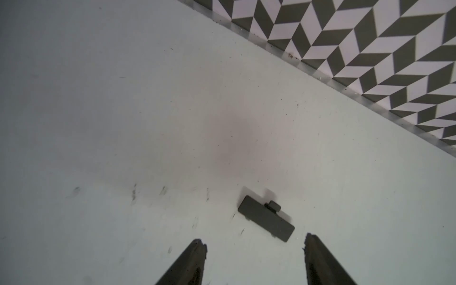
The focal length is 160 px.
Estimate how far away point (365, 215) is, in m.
0.203
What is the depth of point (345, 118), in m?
0.228
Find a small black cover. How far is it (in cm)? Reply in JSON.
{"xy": [266, 220], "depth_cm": 17.2}
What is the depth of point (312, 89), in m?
0.224
